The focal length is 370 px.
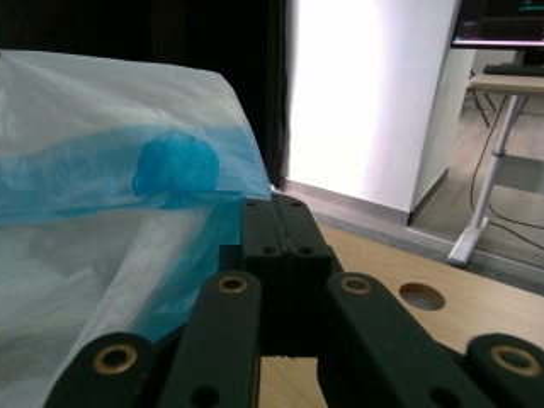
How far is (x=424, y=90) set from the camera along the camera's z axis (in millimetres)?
1622

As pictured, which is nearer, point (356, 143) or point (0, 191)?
point (0, 191)

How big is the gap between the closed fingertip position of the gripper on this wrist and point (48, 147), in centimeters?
12.4

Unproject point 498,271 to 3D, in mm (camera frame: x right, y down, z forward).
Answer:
(925, 276, 1596)

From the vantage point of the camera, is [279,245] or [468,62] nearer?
[279,245]

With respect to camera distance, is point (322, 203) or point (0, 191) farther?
point (322, 203)

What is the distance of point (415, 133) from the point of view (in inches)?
67.14

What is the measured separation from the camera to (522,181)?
1670mm

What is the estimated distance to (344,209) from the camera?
2012 mm

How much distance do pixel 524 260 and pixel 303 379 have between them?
1690mm

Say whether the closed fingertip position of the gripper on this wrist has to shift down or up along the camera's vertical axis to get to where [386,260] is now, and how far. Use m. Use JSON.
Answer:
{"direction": "down", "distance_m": 0.070}

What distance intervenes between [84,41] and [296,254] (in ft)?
4.652

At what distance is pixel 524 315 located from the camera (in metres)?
0.429

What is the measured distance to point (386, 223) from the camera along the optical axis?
1903 millimetres

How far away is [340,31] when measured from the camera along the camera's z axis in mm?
1682

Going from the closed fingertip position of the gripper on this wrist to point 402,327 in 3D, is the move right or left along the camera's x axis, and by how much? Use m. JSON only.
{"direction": "right", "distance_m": 0.023}

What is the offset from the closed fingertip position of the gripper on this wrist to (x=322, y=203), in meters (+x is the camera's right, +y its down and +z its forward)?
(0.273, -0.011, 1.959)

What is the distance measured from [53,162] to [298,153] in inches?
74.68

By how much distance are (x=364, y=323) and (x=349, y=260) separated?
0.455 meters

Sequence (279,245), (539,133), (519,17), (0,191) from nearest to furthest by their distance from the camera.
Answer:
(279,245) → (0,191) → (519,17) → (539,133)

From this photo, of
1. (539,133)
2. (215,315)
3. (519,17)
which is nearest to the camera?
(215,315)

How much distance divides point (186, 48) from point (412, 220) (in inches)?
52.92

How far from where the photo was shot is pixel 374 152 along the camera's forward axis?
1826 millimetres

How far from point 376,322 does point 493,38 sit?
1.805 meters

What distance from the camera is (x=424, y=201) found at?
6.681 feet

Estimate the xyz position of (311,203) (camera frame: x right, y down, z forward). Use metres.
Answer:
(0.218, -0.004, 2.093)

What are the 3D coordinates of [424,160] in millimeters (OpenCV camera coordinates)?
(707, -203, 1797)
